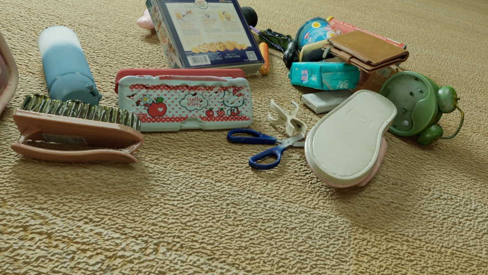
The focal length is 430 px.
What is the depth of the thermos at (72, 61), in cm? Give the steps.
Edge pixels: (58, 25), (91, 105)
True size across the view ≈ 13.0 cm
Apparent size = sqrt((91 - 58)^2 + (105 - 25)^2) = 87 px
Distance = focal length * true size / apparent size = 430 * 13.0 / 87 = 64.3 cm
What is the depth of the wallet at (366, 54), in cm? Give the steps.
Edge pixels: (323, 46), (408, 54)
True size across the view ≈ 16.1 cm
Apparent size = sqrt((408 - 323)^2 + (54 - 46)^2) = 85 px
Distance = focal length * true size / apparent size = 430 * 16.1 / 85 = 81.4 cm
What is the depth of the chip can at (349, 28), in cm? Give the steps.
Edge pixels: (326, 19), (405, 49)
True size across the view ≈ 21.9 cm
Apparent size = sqrt((405 - 326)^2 + (49 - 19)^2) = 85 px
Distance = focal length * true size / apparent size = 430 * 21.9 / 85 = 110.8 cm
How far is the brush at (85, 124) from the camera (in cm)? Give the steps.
Edge pixels: (12, 117), (143, 140)
True size across the view ≈ 16.5 cm
Apparent size = sqrt((143 - 12)^2 + (140 - 117)^2) = 133 px
Distance = focal length * true size / apparent size = 430 * 16.5 / 133 = 53.3 cm
